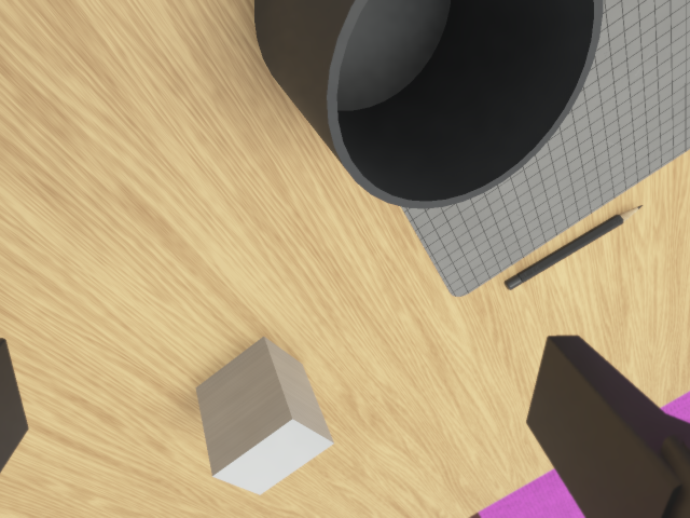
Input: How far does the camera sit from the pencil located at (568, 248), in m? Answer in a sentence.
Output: In camera coordinates, the pencil located at (568, 248) has a depth of 0.368 m.
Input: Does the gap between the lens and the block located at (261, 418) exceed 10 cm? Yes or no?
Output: Yes
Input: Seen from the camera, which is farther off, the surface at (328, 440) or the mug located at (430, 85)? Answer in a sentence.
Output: Comparing how far the surface at (328, 440) and the mug located at (430, 85) are from the camera, the farther is the surface at (328, 440).
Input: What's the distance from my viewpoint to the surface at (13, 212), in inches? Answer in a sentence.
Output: The camera sees the surface at (13, 212) at a depth of 8.4 in.
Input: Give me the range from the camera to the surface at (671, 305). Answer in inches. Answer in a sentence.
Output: In camera coordinates, the surface at (671, 305) has a depth of 19.2 in.
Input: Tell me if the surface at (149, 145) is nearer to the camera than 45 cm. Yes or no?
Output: Yes
